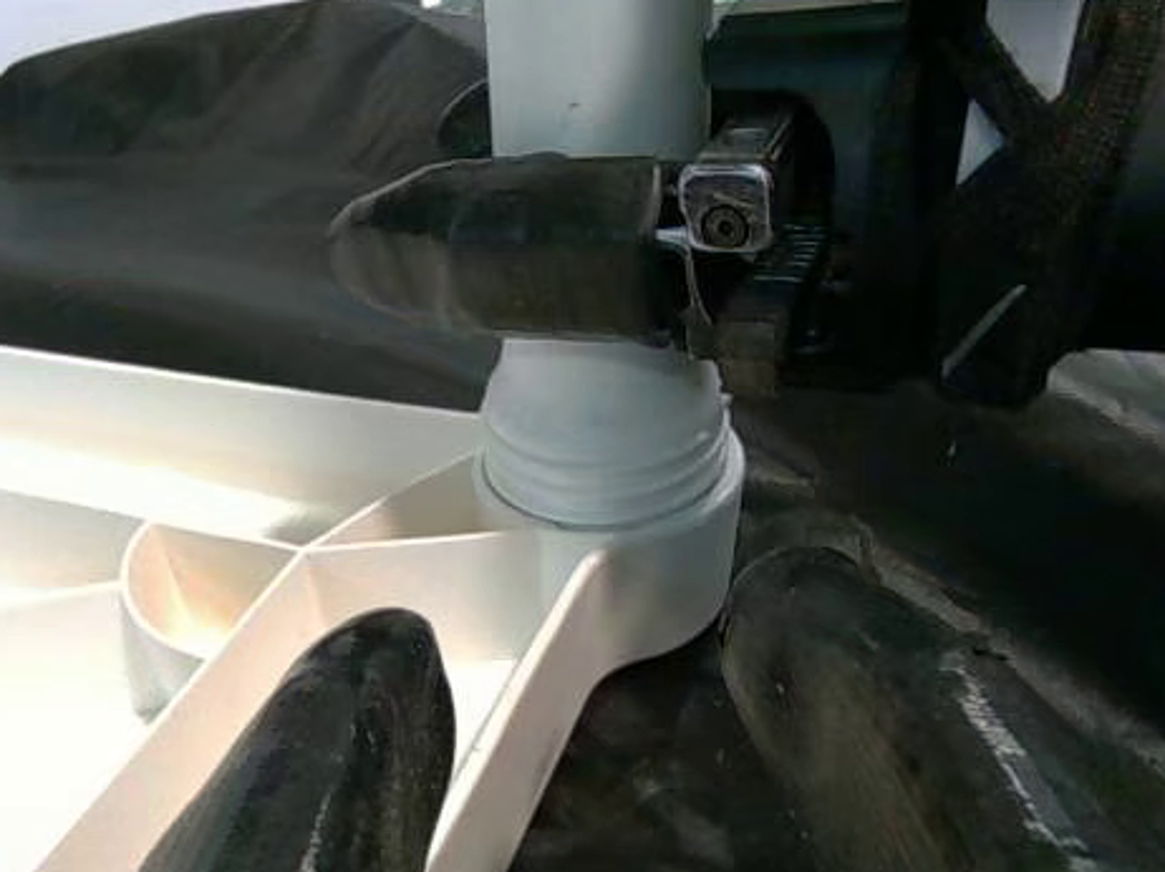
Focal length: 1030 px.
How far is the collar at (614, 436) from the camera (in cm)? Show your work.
Actual size ≈ 4.8 cm
Opposite edges: (484, 433), (731, 439)
Size in pixels = √((731 - 484)² + (439 - 433)²) = 247 px
Depth = focal length · actual size / size in pixels = 1030 · 4.8 / 247 = 20.0 cm
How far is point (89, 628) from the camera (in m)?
0.202
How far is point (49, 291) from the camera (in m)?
0.348
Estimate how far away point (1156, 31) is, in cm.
12.4
